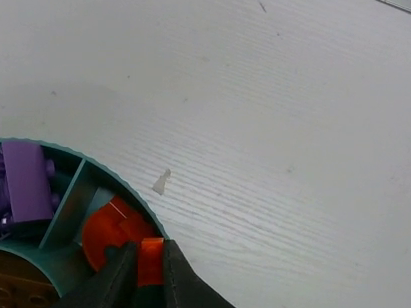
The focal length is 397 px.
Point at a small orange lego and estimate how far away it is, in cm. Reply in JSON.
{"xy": [151, 267], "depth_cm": 14.2}
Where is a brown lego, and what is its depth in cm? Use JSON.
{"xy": [12, 294], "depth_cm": 16.5}
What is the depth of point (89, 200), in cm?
22.1
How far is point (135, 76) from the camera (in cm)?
26.8
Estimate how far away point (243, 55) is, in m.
0.27
